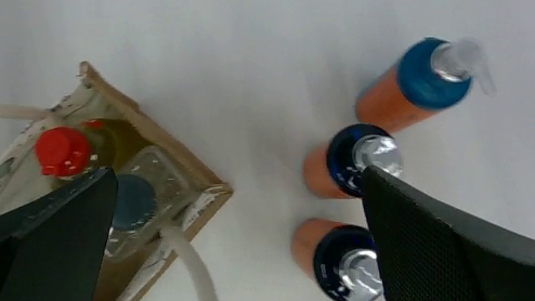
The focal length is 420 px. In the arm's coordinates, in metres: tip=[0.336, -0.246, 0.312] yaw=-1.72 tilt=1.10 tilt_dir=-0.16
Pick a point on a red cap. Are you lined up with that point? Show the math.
Red cap: pixel (64, 148)
Where the gripper would land if it went straight down: (235, 206)
Gap right in the picture: about -0.099 m
Gap up in the picture: about 0.026 m
Picture right, in the arm's axes = (cos(yaw), sin(yaw)) = (cos(-1.72), sin(-1.72)) = (-0.149, -0.989)
Picture up, in the arm's axes = (-sin(yaw), cos(yaw)) = (0.989, -0.149)
Move = gap right * picture right + gap up * picture up = -0.099 * (-0.149, -0.989) + 0.026 * (0.989, -0.149) = (0.040, 0.094) m
Target = tip + move = (0.336, -0.246) + (0.040, 0.094) = (0.376, -0.152) m
Length of the move = sqrt(0.040^2 + 0.094^2) = 0.102 m
Lined up (within 0.02 m)? 0.102 >= 0.02, so no
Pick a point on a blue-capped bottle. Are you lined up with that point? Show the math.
Blue-capped bottle: pixel (432, 78)
Where the gripper would land if it went straight down: (235, 206)
Gap right in the picture: about 0.144 m
Gap up in the picture: about 0.085 m
Picture right, in the arm's axes = (cos(yaw), sin(yaw)) = (cos(-1.72), sin(-1.72)) = (-0.149, -0.989)
Picture up, in the arm's axes = (-sin(yaw), cos(yaw)) = (0.989, -0.149)
Move = gap right * picture right + gap up * picture up = 0.144 * (-0.149, -0.989) + 0.085 * (0.989, -0.149) = (0.063, -0.155) m
Target = tip + move = (0.336, -0.246) + (0.063, -0.155) = (0.399, -0.401) m
Length of the move = sqrt(0.063^2 + (-0.155)^2) = 0.167 m
Lined up (within 0.02 m)? 0.167 >= 0.02, so no
